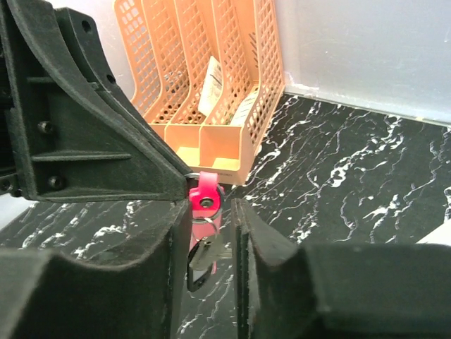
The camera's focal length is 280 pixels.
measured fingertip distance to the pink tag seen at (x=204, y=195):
0.5 cm.
